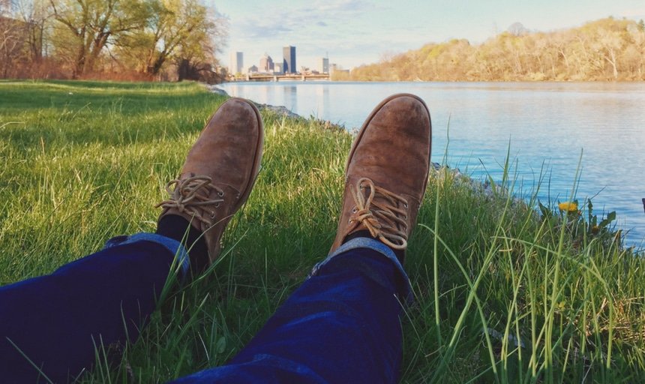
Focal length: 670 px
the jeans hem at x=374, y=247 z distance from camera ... 1207 mm.
